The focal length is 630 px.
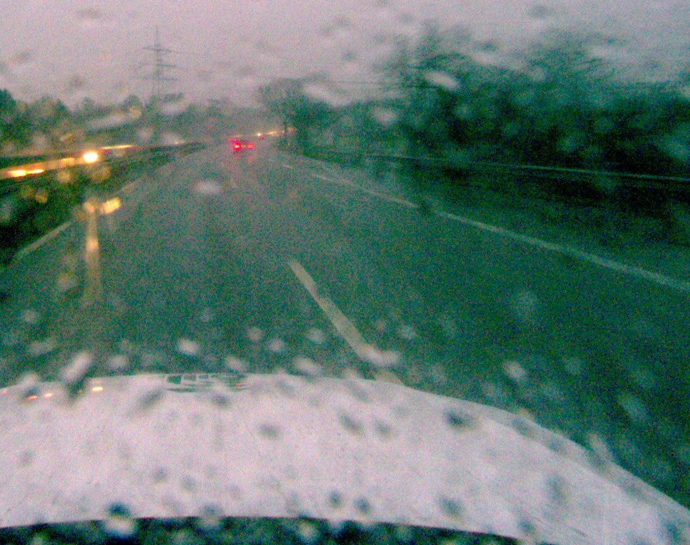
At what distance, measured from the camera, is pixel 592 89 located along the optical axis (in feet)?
91.2

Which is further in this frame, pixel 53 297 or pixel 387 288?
pixel 387 288

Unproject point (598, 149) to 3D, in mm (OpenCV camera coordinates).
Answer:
(8011, -4117, 22770)

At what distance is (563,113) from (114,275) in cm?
2642

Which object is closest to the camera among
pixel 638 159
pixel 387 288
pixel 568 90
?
pixel 387 288

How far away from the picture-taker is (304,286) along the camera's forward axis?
6730 mm

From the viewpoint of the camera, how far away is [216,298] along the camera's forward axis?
630cm

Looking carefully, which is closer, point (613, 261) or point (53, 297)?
point (53, 297)

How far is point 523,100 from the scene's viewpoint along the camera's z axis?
104 feet

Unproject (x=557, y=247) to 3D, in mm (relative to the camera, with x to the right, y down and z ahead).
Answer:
(2816, -418, 9826)

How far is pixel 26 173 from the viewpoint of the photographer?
42.1 ft

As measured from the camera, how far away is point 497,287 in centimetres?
700

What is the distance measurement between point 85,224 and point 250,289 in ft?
19.1

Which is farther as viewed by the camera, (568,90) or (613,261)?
(568,90)

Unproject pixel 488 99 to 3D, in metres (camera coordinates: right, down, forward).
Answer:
(6.69, -8.24, 31.74)

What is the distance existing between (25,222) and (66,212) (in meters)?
1.92

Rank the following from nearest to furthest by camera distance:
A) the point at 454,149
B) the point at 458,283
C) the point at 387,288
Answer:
the point at 387,288, the point at 458,283, the point at 454,149

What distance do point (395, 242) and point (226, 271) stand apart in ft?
10.4

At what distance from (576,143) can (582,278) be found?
22.8m

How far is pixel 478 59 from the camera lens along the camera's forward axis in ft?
100

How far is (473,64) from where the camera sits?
30.7 meters

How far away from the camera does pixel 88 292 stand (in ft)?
20.2

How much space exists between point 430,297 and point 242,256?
2.70m
